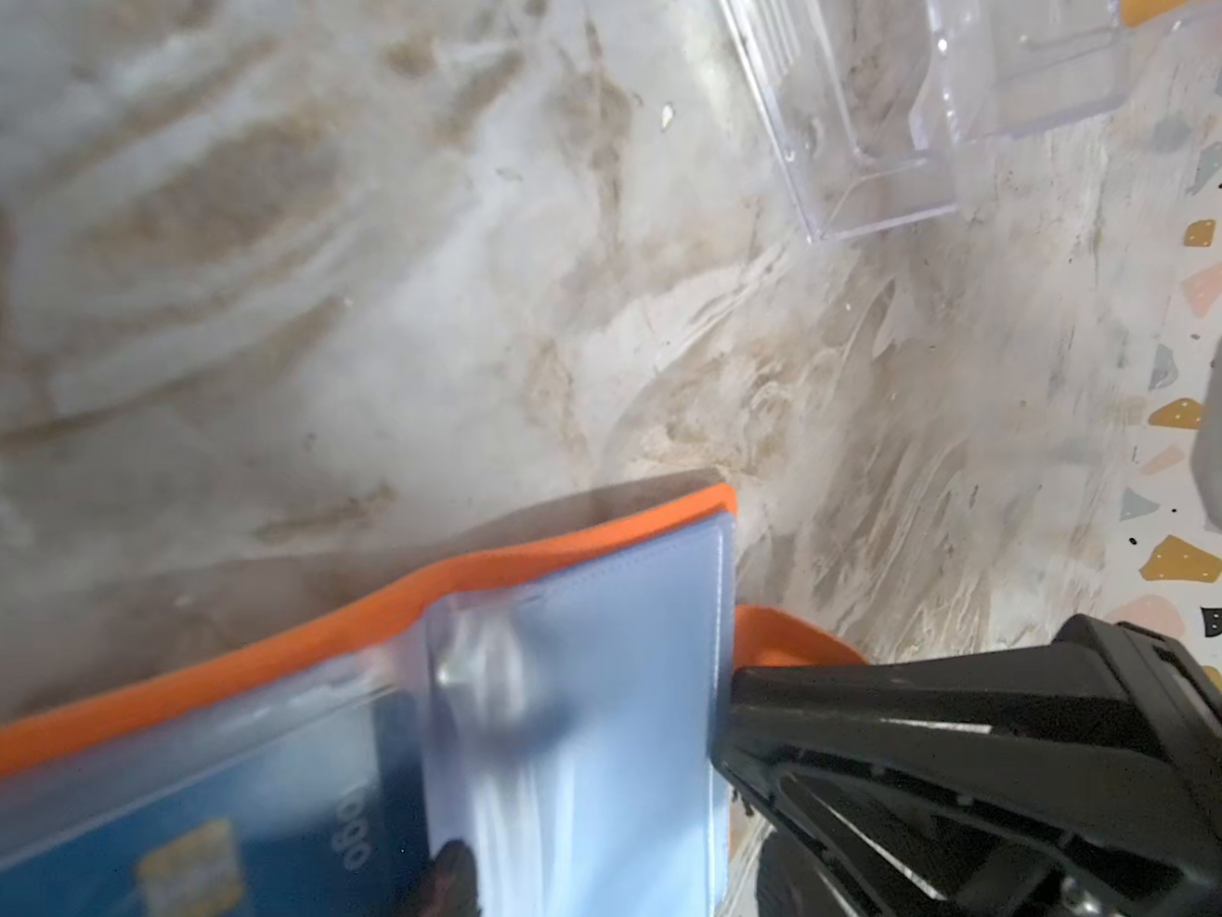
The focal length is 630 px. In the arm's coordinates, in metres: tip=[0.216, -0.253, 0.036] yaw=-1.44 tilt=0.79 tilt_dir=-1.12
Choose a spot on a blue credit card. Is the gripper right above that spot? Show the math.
Blue credit card: at (123, 900)
Where the gripper would land: (528, 814)
Gap right in the image ≈ -0.053 m
Gap up in the image ≈ 0.020 m, ignoring height (the point only appears below the landing spot because of the viewpoint)
Image right, in the arm's axes = (cos(yaw), sin(yaw)) = (cos(-1.44), sin(-1.44)) = (0.130, -0.991)
Image up, in the arm's axes = (-sin(yaw), cos(yaw)) = (0.991, 0.130)
Move = gap right × image right + gap up × image up = -0.053 × (0.130, -0.991) + 0.020 × (0.991, 0.130) = (0.013, 0.055) m
New position = tip + move = (0.216, -0.253) + (0.013, 0.055) = (0.229, -0.198) m
Distance to move = √(0.013² + 0.055²) = 0.057 m
Lined up (within 0.02 m)? 0.057 ≥ 0.02, so no
